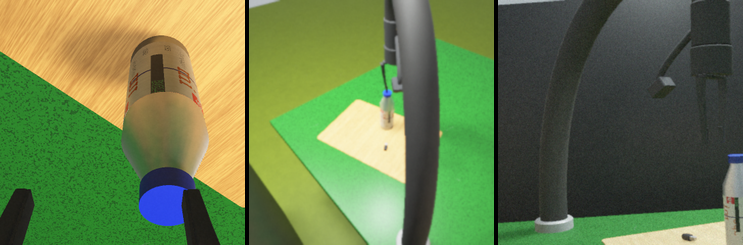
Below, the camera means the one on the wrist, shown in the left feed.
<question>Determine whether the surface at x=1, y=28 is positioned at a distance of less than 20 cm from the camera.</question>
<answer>Nope.</answer>
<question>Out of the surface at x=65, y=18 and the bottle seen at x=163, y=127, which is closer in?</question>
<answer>bottle seen at x=163, y=127</answer>
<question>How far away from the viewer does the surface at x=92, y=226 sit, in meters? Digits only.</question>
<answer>0.454</answer>
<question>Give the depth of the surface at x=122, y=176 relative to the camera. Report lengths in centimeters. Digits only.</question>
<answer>39.8</answer>
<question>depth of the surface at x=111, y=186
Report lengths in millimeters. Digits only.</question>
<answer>409</answer>
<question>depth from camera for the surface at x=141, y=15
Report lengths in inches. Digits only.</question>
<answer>11.4</answer>
